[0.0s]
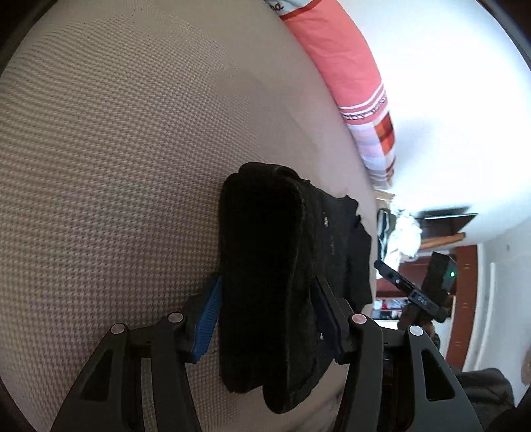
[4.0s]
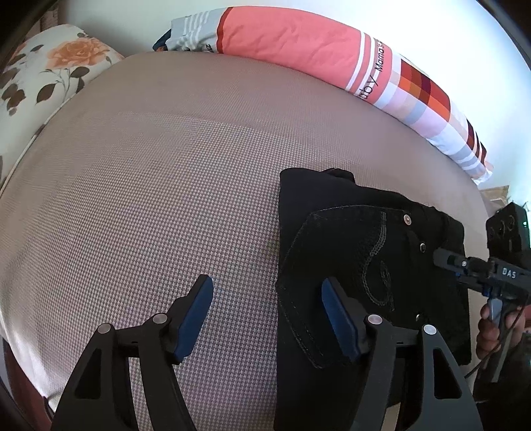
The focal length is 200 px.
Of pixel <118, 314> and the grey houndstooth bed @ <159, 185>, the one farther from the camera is the grey houndstooth bed @ <159, 185>.
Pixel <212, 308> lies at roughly fourteen centimetres from the camera.
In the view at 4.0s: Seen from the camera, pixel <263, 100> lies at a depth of twenty-six centimetres.
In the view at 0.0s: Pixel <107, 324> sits six centimetres from the camera.
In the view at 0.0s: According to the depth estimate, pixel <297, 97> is twenty-five centimetres from the camera.
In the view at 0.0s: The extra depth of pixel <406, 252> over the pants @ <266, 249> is one hundred twenty-eight centimetres.
